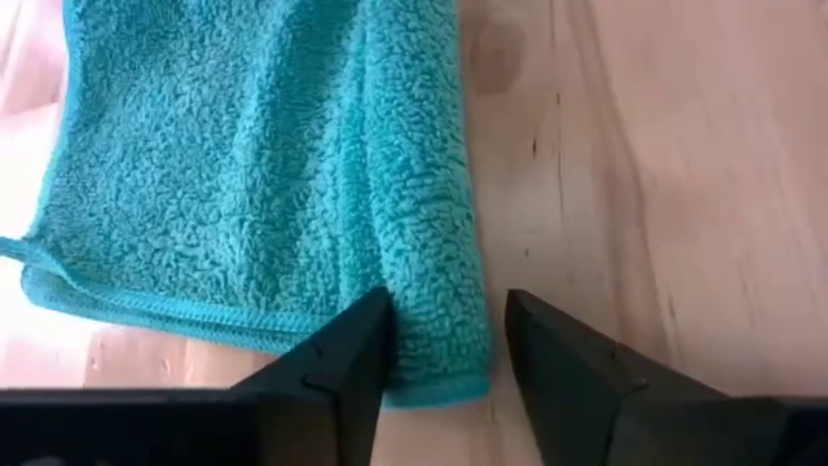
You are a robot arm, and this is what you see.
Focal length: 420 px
Question: The gripper needs to line up with the teal towel @ [256, 193]; what side-to-side move does that take? Use inches. Count right as positive.
Answer: -2

Question: In gripper-forward terms, how far away is the teal towel @ [256, 193] from the tips? Use inches.
Answer: 1

Question: To get the teal towel @ [256, 193] straight ahead of the gripper, up or down in its camera view?
Answer: up

